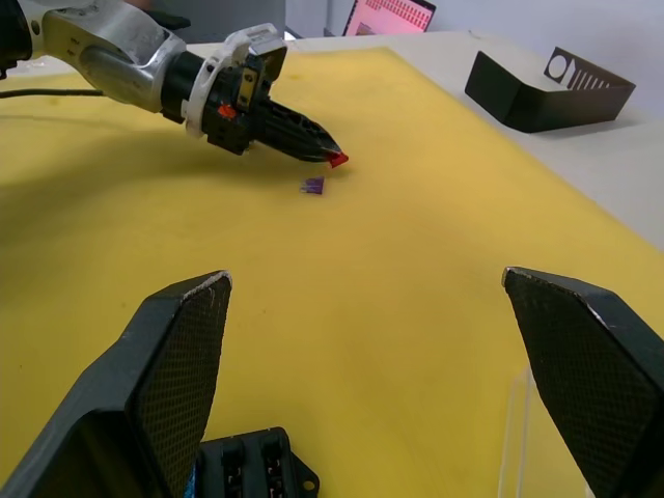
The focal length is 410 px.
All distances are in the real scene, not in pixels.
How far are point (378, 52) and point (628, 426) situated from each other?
0.666 metres

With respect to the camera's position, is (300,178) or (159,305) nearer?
(159,305)

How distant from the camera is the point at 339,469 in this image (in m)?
0.181

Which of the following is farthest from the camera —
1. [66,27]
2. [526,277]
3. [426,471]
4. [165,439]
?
[66,27]

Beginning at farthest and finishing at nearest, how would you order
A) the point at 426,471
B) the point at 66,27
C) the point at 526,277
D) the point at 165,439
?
the point at 66,27 > the point at 426,471 > the point at 526,277 > the point at 165,439

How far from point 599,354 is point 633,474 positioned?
0.018m

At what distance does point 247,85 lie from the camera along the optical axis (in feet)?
0.991

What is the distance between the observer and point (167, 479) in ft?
0.212

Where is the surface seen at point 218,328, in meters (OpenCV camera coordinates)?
(-0.026, 0.018, 0.094)

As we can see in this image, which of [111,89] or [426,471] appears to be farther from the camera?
[111,89]

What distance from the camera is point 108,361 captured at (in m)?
0.061

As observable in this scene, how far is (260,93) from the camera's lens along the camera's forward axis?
31.8cm

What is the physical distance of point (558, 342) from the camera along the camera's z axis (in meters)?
0.080

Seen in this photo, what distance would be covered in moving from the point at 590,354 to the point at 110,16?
355 mm

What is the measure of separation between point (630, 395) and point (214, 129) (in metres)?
0.315

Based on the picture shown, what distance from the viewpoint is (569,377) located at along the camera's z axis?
7.7cm

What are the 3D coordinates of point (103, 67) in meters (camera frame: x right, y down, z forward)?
(-0.168, -0.133, 0.295)

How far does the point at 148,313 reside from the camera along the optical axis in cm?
7.0

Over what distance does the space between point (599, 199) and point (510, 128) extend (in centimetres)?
17.0

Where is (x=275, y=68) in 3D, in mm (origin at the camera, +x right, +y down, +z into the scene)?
(-50, -158, 356)

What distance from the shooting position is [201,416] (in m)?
0.081

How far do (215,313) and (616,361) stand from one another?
7.7 cm

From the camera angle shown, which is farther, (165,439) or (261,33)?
(261,33)
